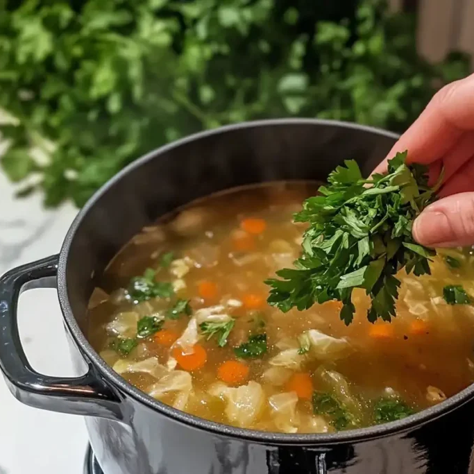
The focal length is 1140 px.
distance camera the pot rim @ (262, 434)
Somewhere near 474 millimeters.
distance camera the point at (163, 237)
Somewhere near 694 millimeters.
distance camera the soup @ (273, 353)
Somewhere near 605 millimeters.
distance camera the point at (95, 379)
Somewhere near 506 millimeters.
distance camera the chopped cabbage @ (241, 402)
Somewhere near 570 millimeters.
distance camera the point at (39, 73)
Somewhere near 852 millimeters.
